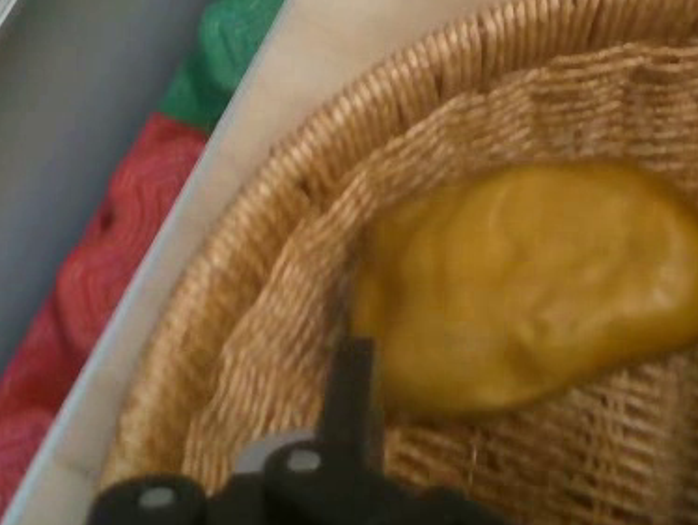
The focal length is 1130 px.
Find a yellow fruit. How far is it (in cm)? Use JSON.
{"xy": [516, 283], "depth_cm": 25.3}
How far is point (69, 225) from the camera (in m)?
0.646
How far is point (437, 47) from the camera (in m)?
0.258
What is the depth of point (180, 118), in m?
0.622
